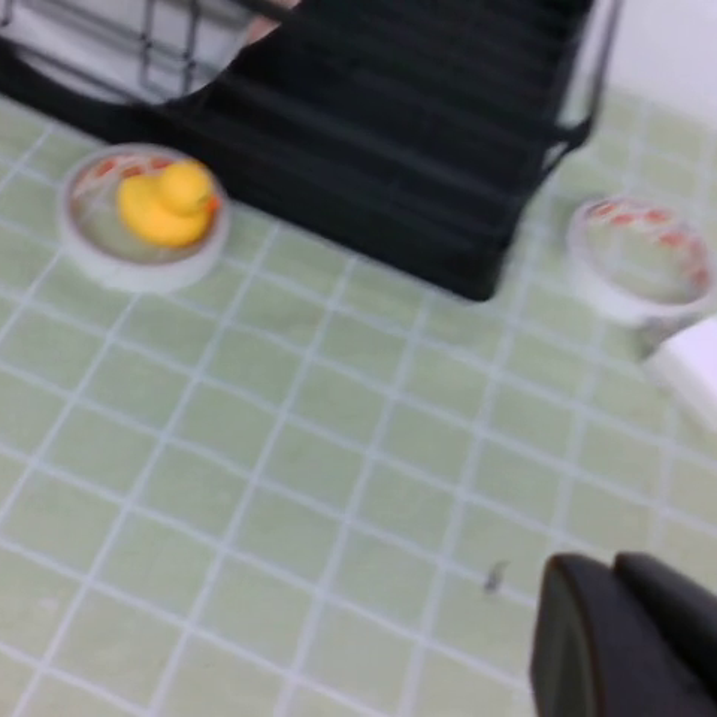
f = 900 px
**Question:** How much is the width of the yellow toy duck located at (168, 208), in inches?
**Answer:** 2.1

